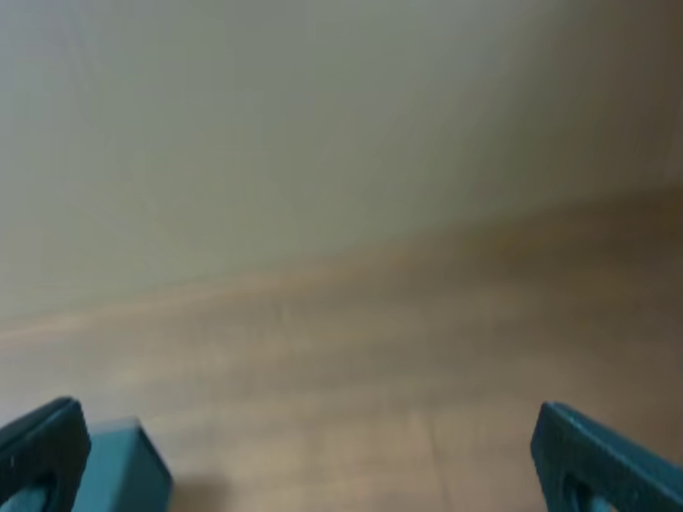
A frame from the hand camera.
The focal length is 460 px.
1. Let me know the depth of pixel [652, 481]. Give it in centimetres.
6.7 cm
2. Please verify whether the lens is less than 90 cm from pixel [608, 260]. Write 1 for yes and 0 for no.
1
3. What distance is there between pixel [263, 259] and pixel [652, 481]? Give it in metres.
0.611 m
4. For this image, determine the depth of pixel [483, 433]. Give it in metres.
0.396 m
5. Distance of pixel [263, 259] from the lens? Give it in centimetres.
65.7 cm
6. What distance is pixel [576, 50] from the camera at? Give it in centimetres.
56.2 cm
